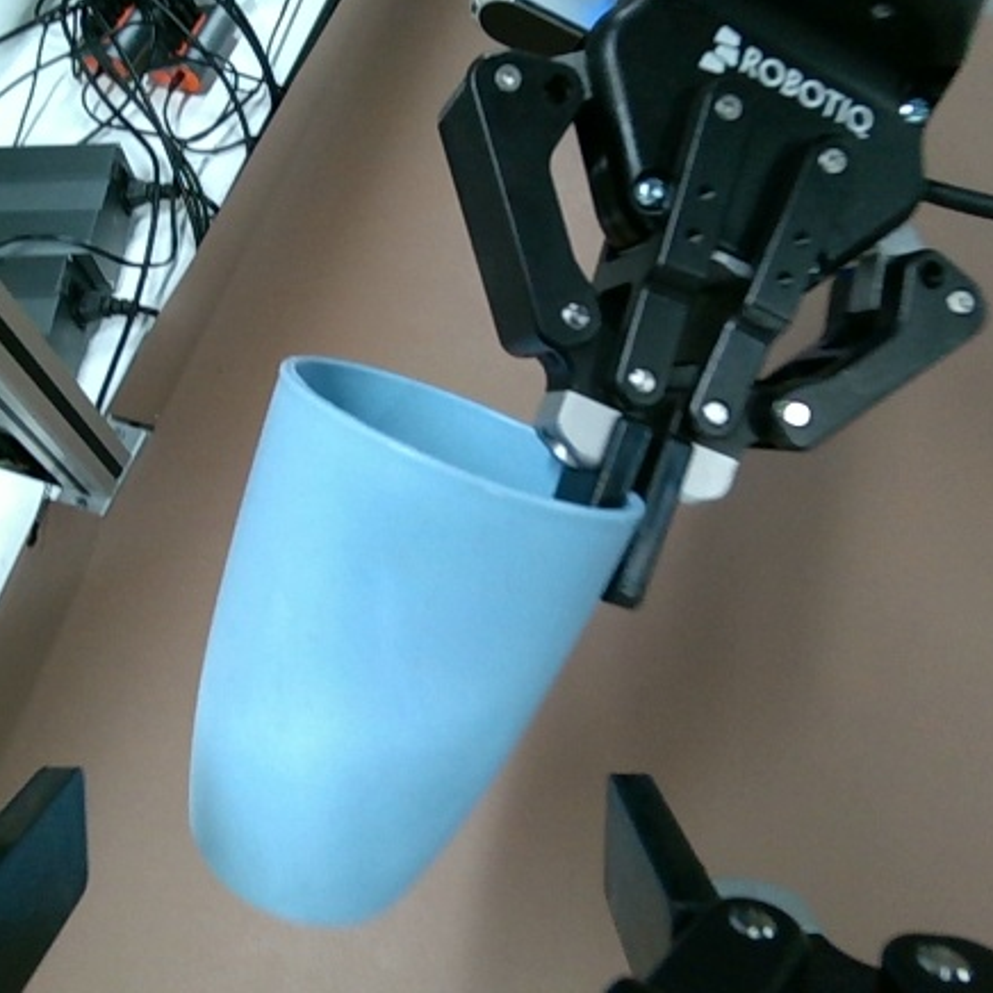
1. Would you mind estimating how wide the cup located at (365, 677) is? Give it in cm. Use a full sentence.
Width-wise, the cup located at (365, 677) comes in at 7.8 cm.
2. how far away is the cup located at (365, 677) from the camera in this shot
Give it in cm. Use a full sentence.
In camera coordinates, the cup located at (365, 677) has a depth of 18.8 cm.
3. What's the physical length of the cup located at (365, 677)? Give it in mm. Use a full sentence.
The span of the cup located at (365, 677) along its longest direction is 136 mm.
